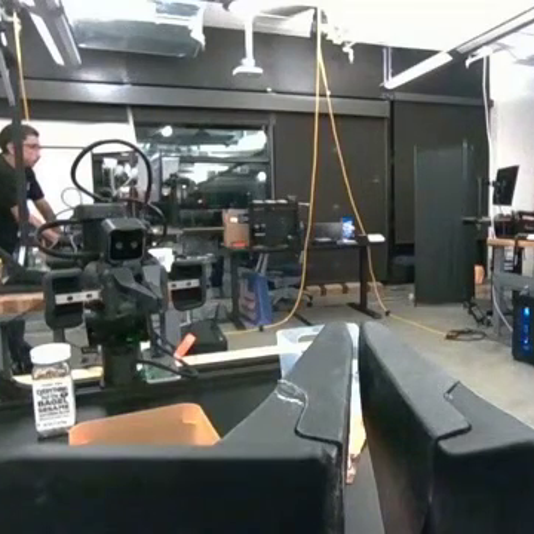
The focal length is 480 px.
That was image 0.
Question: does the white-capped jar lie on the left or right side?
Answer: left

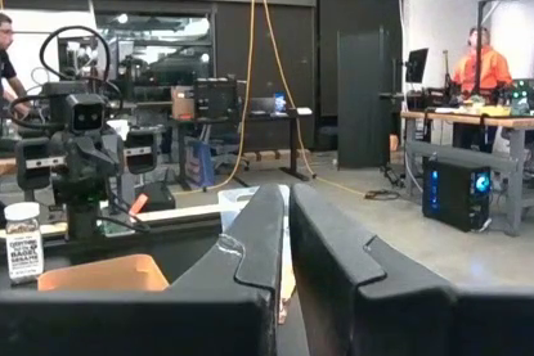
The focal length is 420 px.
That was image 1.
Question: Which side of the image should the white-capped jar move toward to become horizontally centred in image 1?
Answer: right

